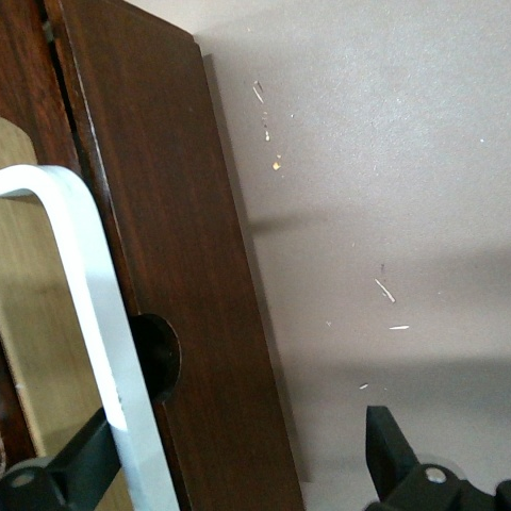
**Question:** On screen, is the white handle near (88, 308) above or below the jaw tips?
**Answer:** above

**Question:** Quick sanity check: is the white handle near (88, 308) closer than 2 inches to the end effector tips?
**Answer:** no

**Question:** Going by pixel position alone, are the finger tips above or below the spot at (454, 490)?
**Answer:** above

